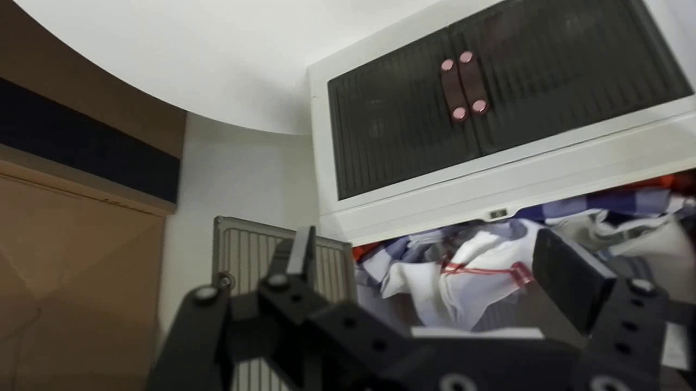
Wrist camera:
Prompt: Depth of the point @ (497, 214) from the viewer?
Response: 42.7 centimeters.

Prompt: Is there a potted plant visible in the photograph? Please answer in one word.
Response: No

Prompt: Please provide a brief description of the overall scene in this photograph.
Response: The photograph shows a pale cabinet with dark ribbed panels, beneath which lies an open space filled with crumpled fabrics. A black gripper extends into the foreground, and brown surfaces resembling cardboard are visible on the left.

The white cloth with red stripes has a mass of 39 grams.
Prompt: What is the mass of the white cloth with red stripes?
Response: The white cloth with red stripes has a mass of 39 grams.

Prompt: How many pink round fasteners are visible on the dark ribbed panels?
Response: There are four pink round fasteners visible on the dark ribbed panels.

